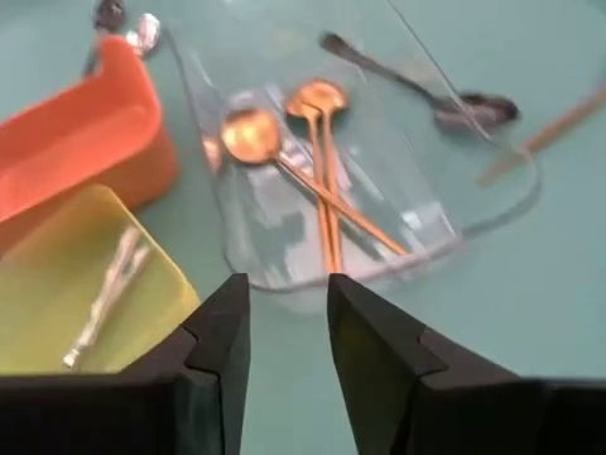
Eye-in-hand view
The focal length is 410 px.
### To narrow the gap between the dark utensil at column 493, row 109 and the copper-gold spoon at column 250, row 128 by nudging only the copper-gold spoon at column 250, row 128, which side of the copper-gold spoon at column 250, row 128 do you touch, right or left, in the camera's view?
left

### For someone standing behind the camera and looking the same way, is the dark utensil at column 493, row 109 to their left or right?
right

